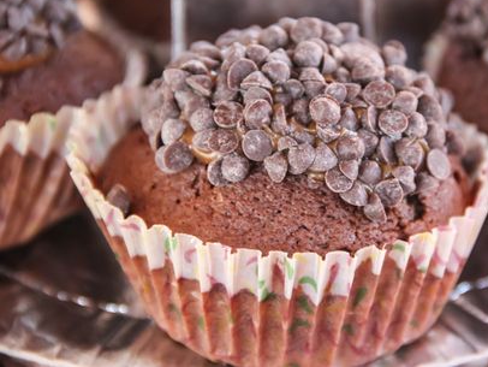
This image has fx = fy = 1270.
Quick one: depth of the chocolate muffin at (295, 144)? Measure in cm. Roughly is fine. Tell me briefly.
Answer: Maybe 20cm.
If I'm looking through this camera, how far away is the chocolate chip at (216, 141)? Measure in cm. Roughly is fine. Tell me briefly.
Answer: The depth is 21cm.
